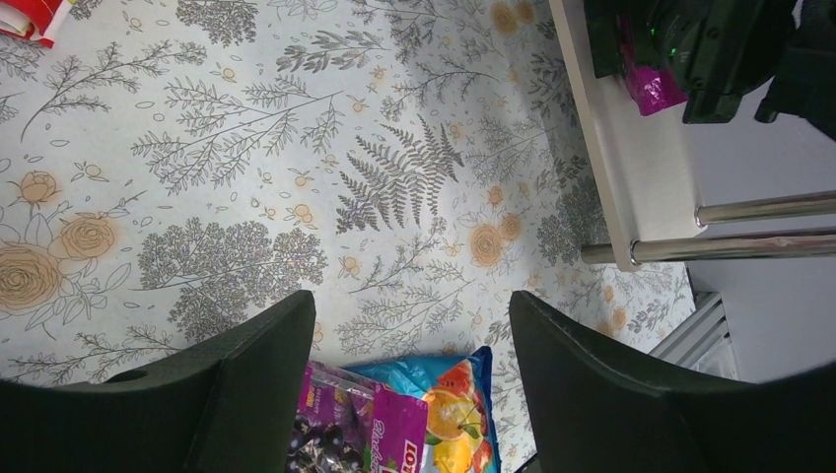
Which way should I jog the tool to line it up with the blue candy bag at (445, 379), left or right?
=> right
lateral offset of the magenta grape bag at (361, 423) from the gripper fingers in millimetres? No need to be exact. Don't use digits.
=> thirty-seven millimetres to the left
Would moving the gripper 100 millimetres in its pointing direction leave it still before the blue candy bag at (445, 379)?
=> nope
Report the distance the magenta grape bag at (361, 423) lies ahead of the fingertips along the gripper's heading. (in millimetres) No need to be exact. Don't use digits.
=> six millimetres
